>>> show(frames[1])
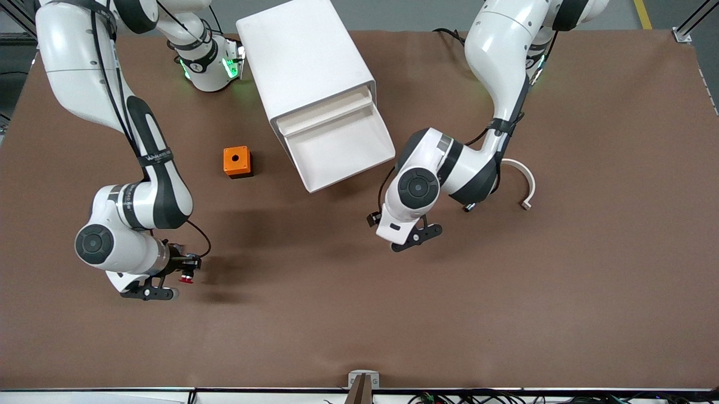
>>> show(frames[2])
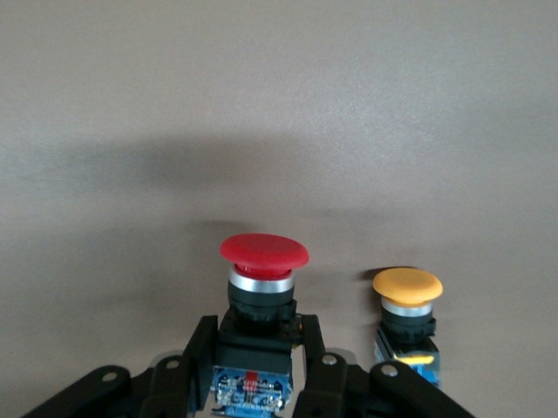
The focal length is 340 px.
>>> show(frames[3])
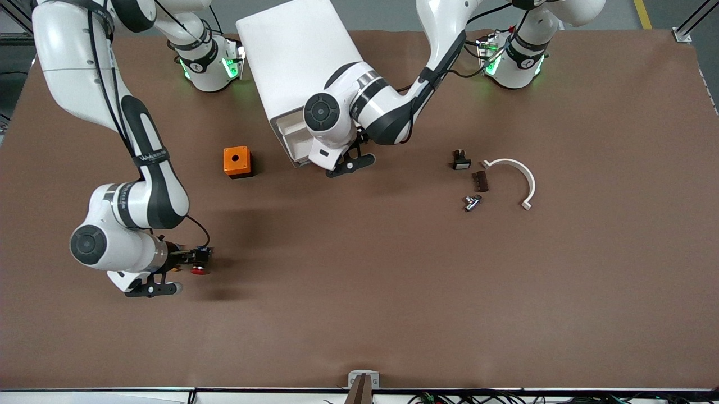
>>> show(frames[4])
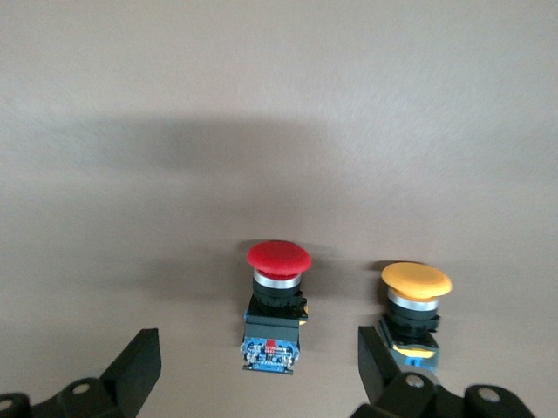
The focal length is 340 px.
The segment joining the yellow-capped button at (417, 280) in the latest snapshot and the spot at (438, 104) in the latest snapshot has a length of 4.1in.
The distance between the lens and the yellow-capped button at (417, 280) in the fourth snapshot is 7.7in.
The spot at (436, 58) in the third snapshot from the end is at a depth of 7.6in.
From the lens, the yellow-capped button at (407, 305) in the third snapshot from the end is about 7.5in away.
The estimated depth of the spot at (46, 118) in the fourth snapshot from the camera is 8.2in.
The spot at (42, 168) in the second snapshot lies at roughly 8.0in from the camera.
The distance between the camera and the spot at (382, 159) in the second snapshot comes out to 8.0in.
